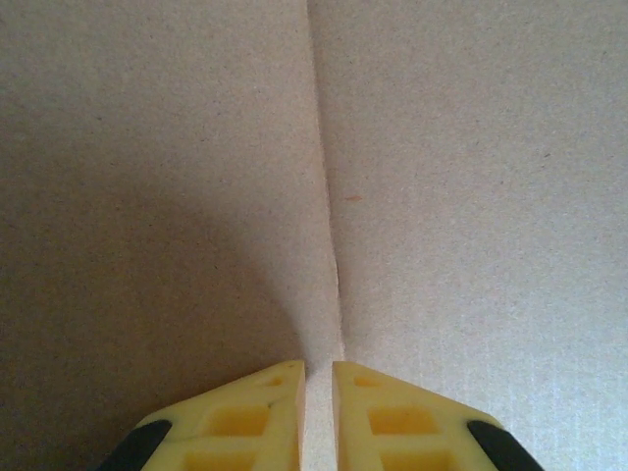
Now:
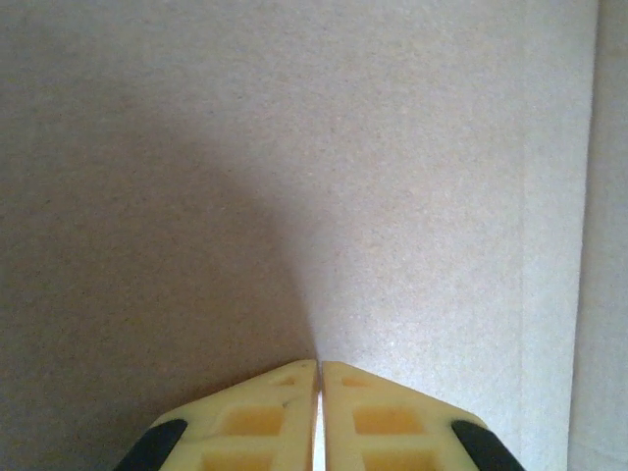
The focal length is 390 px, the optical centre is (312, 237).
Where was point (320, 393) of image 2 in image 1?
moved
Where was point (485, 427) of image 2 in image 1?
on the gripper
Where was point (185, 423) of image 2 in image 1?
on the gripper
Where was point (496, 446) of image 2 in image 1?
on the gripper
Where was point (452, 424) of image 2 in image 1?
on the gripper
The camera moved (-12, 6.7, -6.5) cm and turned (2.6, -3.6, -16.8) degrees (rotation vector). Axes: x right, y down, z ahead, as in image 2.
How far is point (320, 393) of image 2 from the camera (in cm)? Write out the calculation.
Same point in image 1: it moved, so can't triangulate
Depth: about 8.7 cm
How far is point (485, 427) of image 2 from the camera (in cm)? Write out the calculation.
Same point in image 1: it moves with the camera, so can't triangulate
Depth: about 6.3 cm
